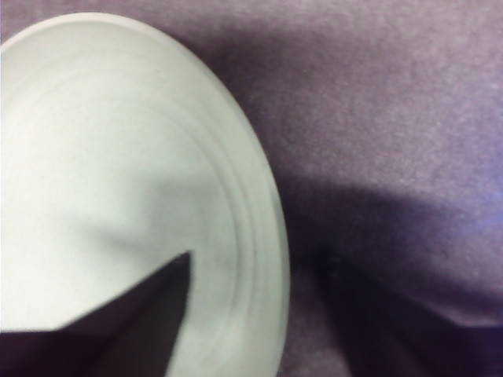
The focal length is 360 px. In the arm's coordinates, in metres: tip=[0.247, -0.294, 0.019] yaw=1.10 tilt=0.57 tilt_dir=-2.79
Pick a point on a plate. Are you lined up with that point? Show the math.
Plate: at (135, 166)
Where the gripper would land: (257, 260)
Offset right in the image ≈ -0.054 m
Offset up in the image ≈ 0.036 m
Image right, in the arm's axes = (cos(yaw), sin(yaw)) = (cos(1.10), sin(1.10)) = (0.454, 0.891)
Image up, in the arm's axes = (-sin(yaw), cos(yaw)) = (-0.891, 0.454)
Move = offset right × image right + offset up × image up = -0.054 × (0.454, 0.891) + 0.036 × (-0.891, 0.454) = (-0.057, -0.032) m
Target = tip + move = (0.247, -0.294) + (-0.057, -0.032) = (0.190, -0.326) m
Distance to move = √((-0.057)² + (-0.032)²) = 0.065 m
Lined up (within 0.02 m)? 0.065 ≥ 0.02, so no
